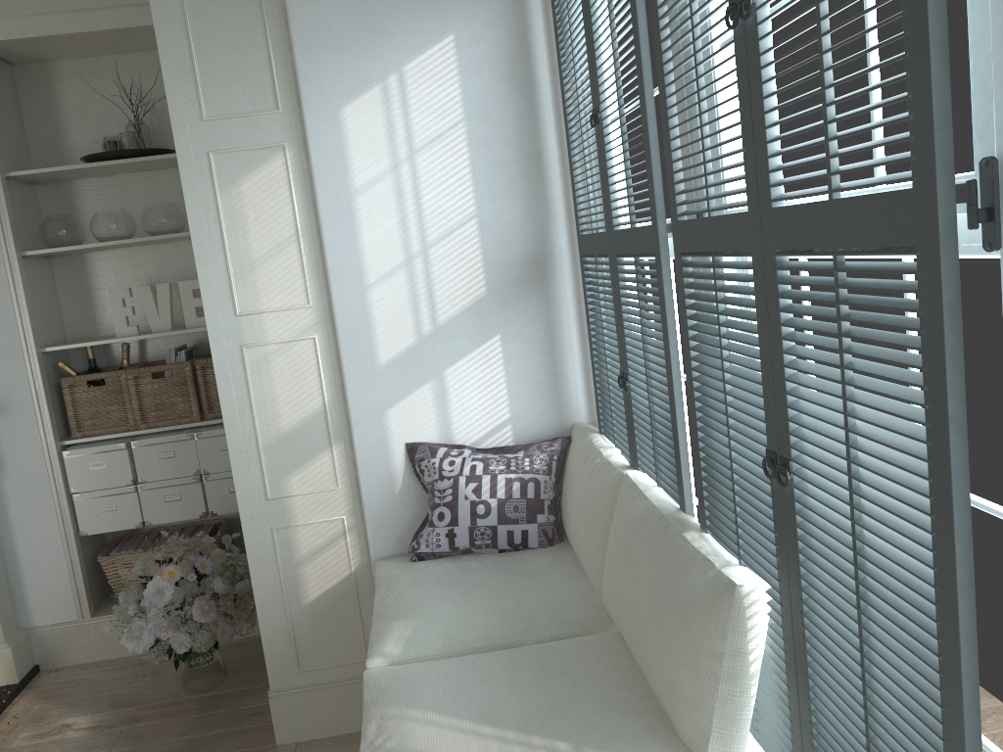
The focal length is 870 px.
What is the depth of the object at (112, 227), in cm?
377.3
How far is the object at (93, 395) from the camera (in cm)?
383.0
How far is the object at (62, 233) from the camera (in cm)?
375.4
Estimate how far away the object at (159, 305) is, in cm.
381.5
